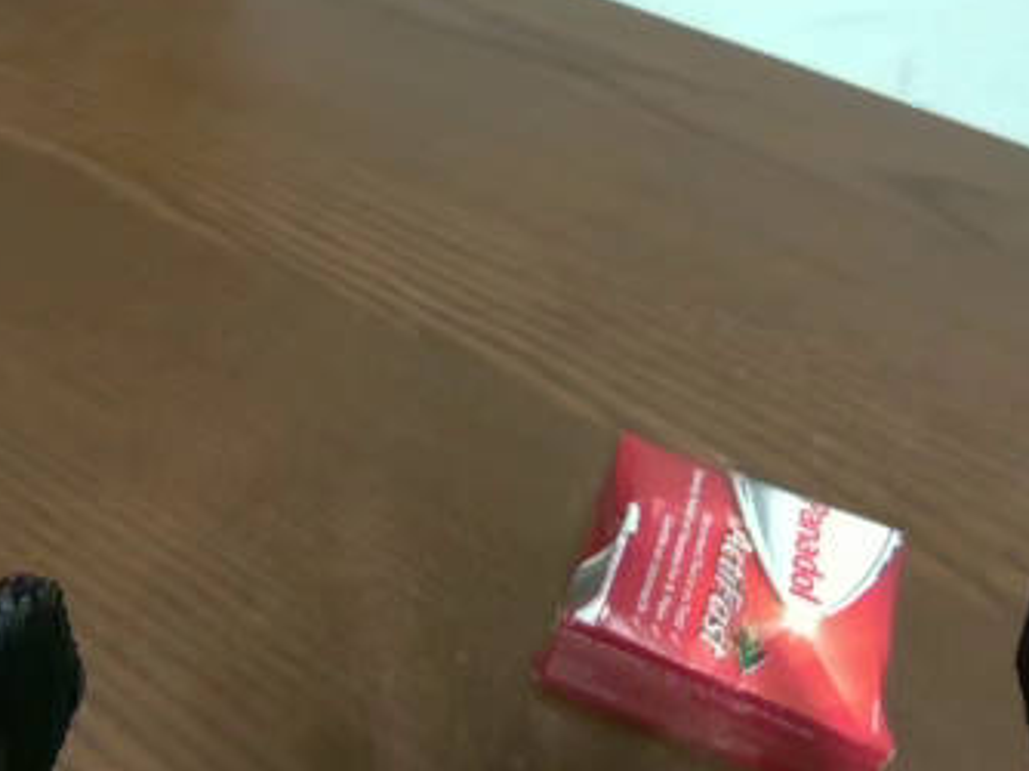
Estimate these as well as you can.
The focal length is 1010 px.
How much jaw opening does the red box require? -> 8 centimetres
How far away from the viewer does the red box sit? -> 25 centimetres
